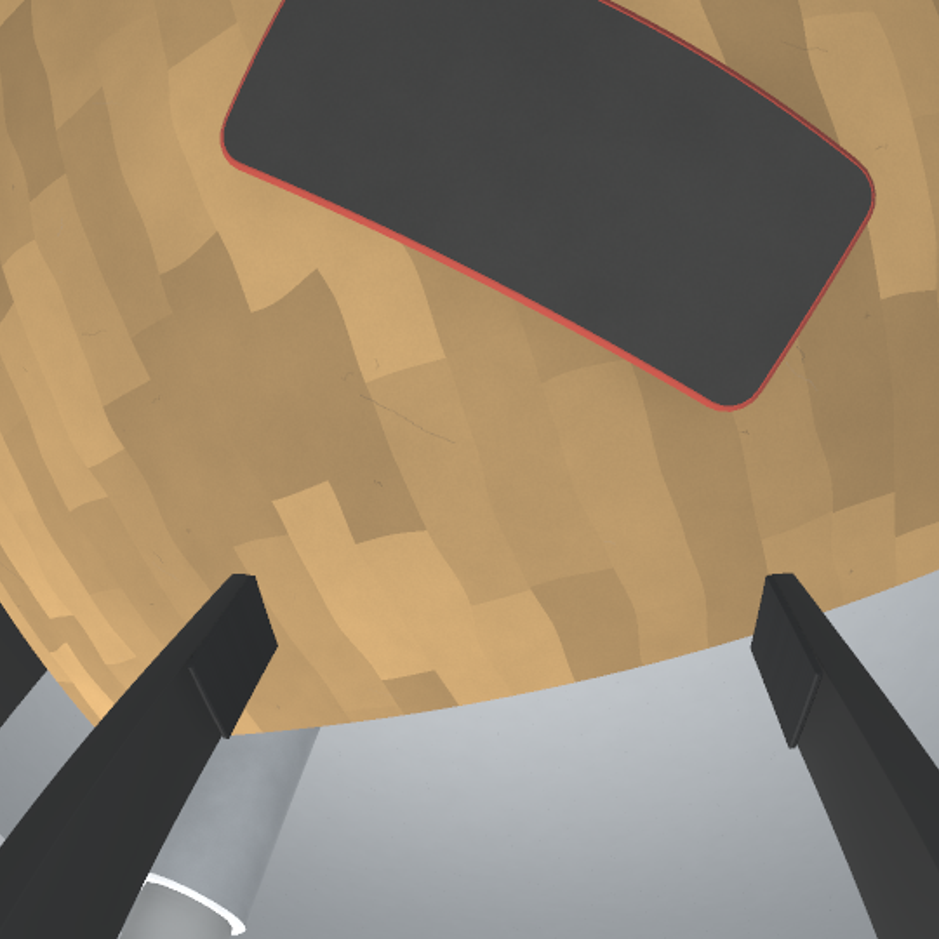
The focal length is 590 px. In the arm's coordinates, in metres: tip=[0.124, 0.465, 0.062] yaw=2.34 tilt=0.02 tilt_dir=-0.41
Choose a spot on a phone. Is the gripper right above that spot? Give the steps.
Phone: at (564, 171)
Where the gripper would land: (522, 489)
Gap right in the image ≈ 0.011 m
Gap up in the image ≈ 0.079 m
Image right, in the arm's axes = (cos(yaw), sin(yaw)) = (cos(2.34), sin(2.34)) = (-0.696, 0.718)
Image up, in the arm's axes = (-sin(yaw), cos(yaw)) = (-0.718, -0.696)
Move = gap right × image right + gap up × image up = 0.011 × (-0.696, 0.718) + 0.079 × (-0.718, -0.696) = (-0.064, -0.047) m
Goal = tip + move = (0.124, 0.465) + (-0.064, -0.047) = (0.060, 0.418) m
Length of the move = √((-0.064)² + (-0.047)²) = 0.079 m
Lined up (within 0.02 m)? 0.079 ≥ 0.02, so no
